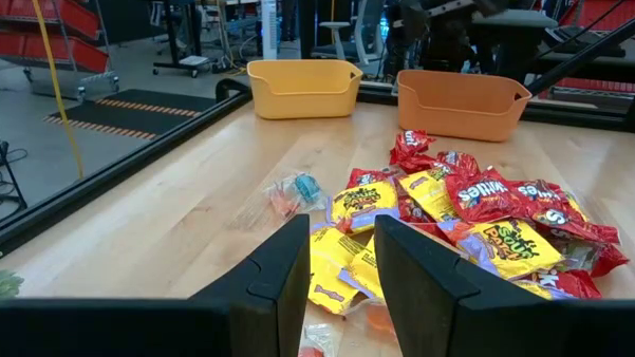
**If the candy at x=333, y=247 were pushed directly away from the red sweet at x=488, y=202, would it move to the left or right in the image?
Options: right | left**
left

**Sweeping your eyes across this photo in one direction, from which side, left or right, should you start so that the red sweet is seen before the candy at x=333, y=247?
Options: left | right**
right

